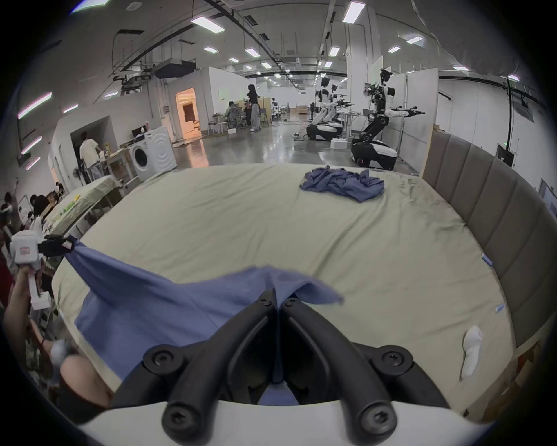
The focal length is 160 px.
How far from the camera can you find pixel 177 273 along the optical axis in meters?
0.36

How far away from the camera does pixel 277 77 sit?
17.148 feet

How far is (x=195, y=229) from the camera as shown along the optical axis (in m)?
0.49

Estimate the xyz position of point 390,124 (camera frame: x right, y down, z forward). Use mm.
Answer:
(2447, -2168, 2634)

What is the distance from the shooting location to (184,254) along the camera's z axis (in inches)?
16.04

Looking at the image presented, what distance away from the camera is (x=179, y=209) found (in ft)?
1.97

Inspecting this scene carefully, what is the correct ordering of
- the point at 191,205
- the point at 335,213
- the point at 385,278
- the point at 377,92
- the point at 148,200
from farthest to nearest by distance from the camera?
the point at 377,92 > the point at 148,200 > the point at 191,205 > the point at 335,213 > the point at 385,278

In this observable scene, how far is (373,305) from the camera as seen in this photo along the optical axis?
0.28 m

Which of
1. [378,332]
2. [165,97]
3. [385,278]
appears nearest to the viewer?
[378,332]

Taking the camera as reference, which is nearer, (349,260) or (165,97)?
(349,260)

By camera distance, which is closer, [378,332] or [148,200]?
[378,332]

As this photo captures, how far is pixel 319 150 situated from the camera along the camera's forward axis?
288.3cm

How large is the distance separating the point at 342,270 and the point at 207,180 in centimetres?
77.1

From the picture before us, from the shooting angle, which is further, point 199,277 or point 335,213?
point 335,213

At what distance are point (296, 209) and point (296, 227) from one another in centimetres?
9.5

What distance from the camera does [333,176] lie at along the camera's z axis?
2.145 ft

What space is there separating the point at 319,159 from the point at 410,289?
251.3 cm

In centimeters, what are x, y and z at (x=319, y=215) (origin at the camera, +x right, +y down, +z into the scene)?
(13.3, -2.4, 51.7)

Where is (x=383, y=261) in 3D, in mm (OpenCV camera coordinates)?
(267, 96, 359)

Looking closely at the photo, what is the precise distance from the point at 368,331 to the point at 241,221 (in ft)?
1.47

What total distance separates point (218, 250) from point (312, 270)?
0.25 metres

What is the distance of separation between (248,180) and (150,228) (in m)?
0.48

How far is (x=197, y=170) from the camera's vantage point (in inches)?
38.24
